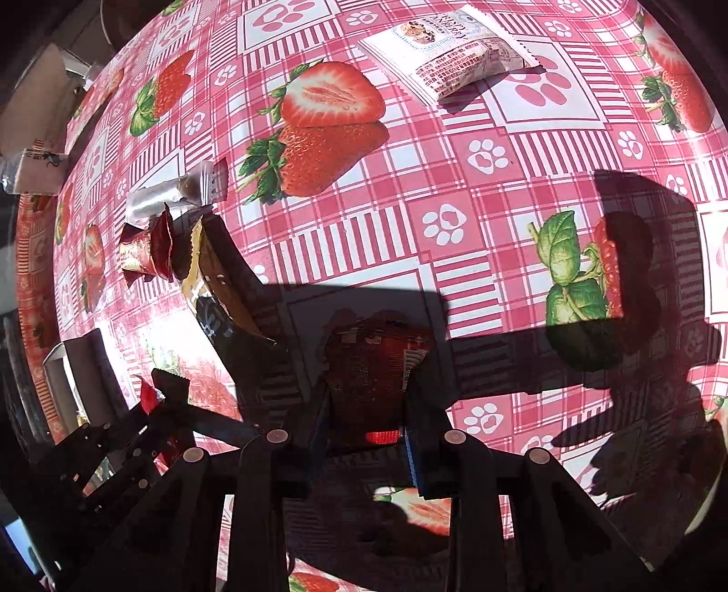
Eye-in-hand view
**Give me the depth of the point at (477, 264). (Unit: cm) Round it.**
13

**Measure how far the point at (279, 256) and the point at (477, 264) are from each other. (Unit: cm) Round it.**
11

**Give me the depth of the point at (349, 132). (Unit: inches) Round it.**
5

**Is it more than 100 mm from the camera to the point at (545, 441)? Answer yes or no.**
yes

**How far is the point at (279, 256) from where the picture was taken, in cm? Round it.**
15

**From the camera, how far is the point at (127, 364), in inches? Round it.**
8

